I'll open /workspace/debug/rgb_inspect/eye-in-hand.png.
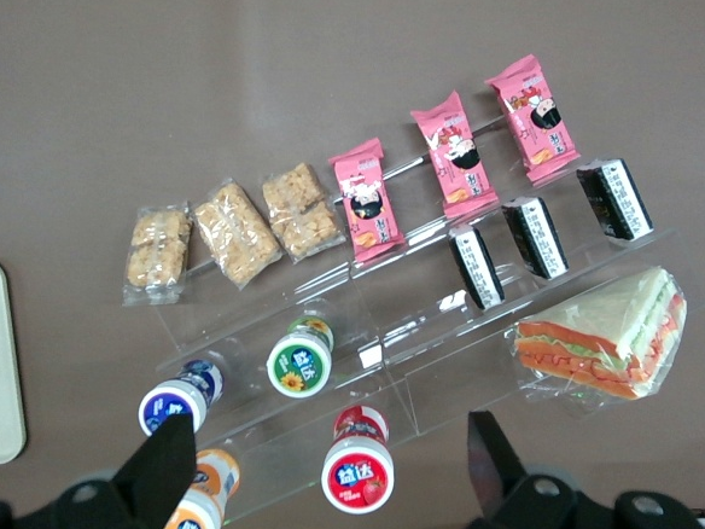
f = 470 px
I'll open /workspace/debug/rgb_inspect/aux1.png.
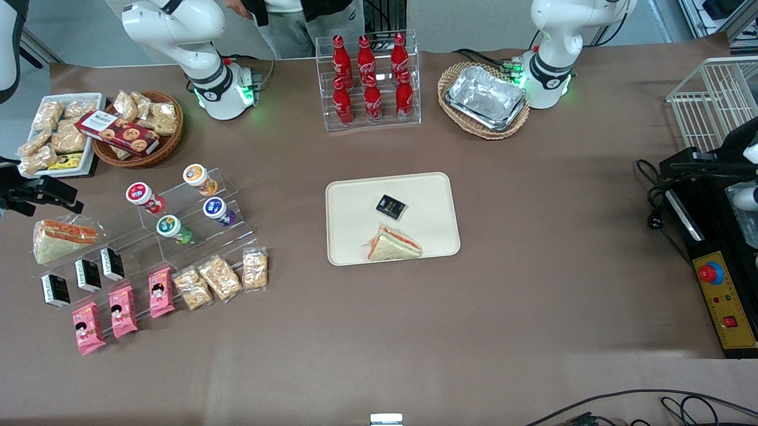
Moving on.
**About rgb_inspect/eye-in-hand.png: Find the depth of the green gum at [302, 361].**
0.41 m

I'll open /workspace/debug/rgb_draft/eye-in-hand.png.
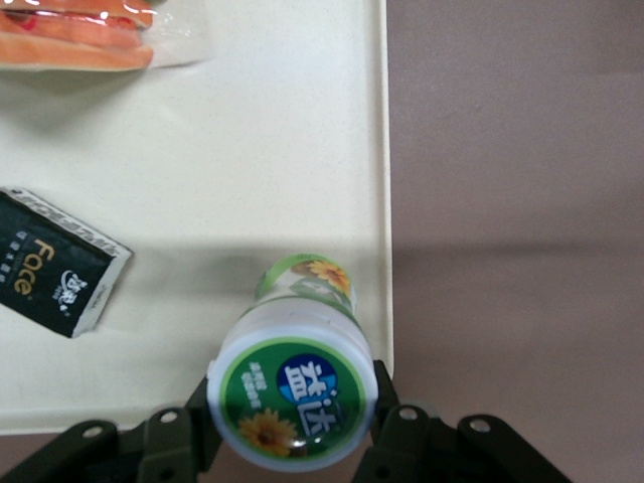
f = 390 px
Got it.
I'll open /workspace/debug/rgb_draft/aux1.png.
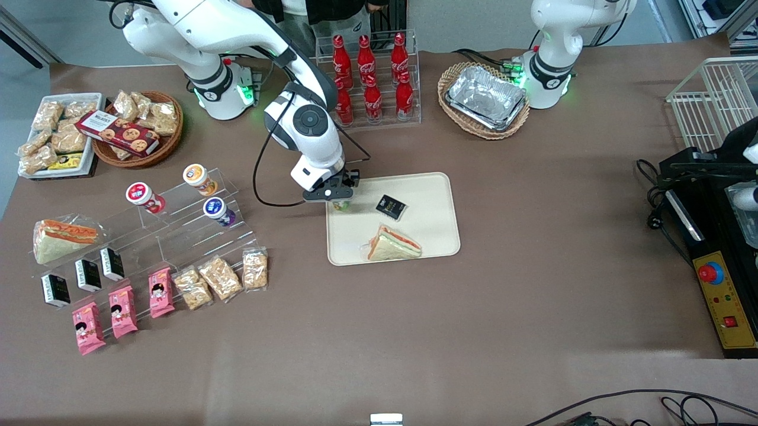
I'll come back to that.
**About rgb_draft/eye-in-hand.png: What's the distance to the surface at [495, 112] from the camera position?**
0.21 m

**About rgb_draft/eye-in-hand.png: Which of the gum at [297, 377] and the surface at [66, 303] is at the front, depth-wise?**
the gum at [297, 377]

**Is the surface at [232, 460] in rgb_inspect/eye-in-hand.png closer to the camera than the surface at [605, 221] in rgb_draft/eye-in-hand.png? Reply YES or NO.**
NO

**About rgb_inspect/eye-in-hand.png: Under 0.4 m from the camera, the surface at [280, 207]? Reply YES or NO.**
NO

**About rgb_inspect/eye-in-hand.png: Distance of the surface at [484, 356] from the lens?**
0.57 m

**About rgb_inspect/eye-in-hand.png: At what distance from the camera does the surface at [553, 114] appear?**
0.47 m

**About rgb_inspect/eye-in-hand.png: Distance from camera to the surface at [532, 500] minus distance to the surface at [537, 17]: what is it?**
-0.43 m

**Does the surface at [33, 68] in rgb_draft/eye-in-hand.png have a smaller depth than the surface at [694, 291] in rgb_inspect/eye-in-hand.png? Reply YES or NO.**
YES

